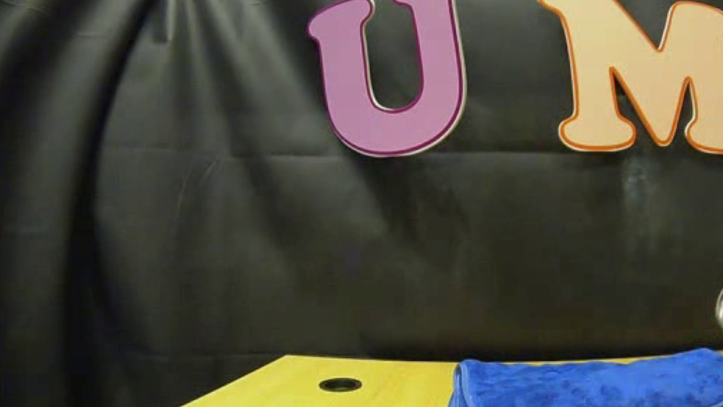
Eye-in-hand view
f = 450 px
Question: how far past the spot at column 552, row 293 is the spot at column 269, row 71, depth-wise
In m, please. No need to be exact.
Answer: Approx. 0.16 metres

